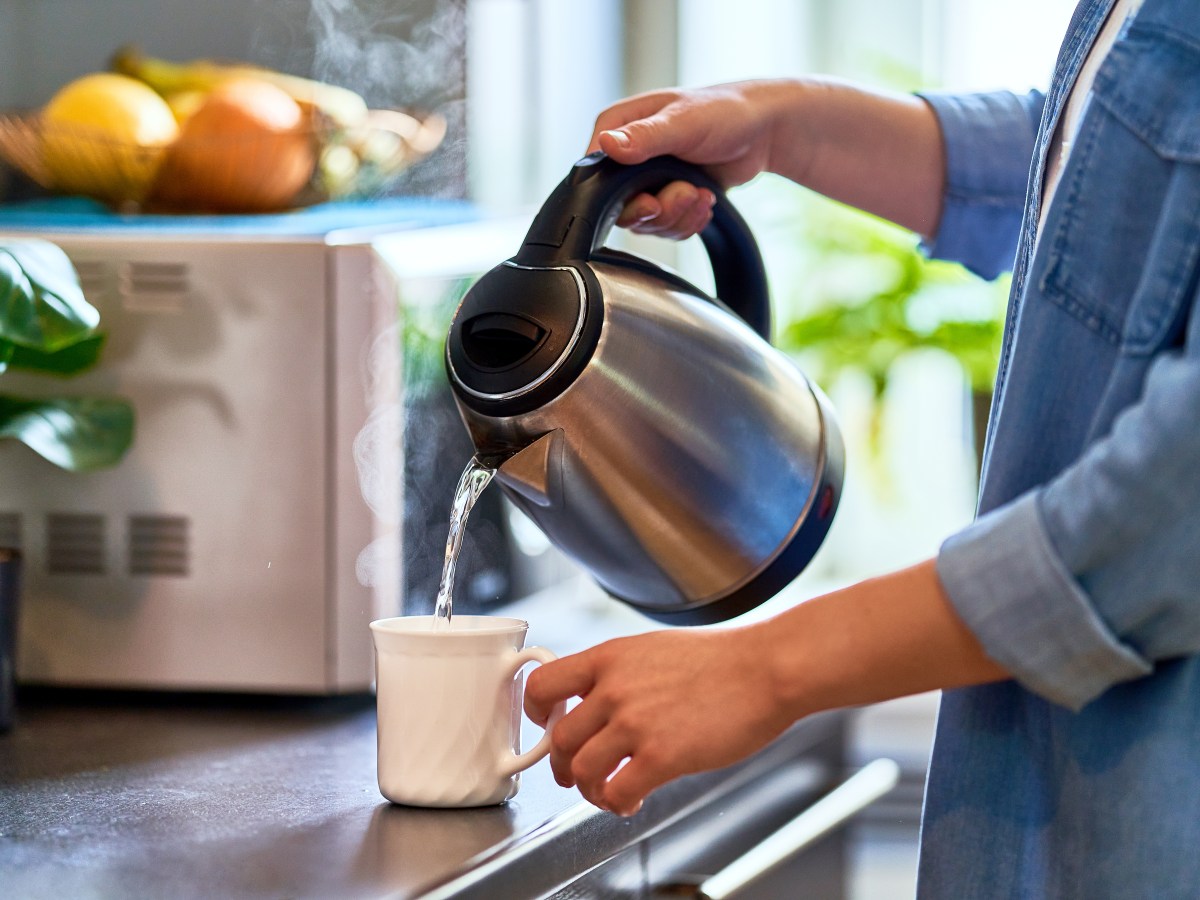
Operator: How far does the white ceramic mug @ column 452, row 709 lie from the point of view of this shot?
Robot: approx. 105.1 cm
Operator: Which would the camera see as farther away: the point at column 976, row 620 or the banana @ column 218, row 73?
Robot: the banana @ column 218, row 73
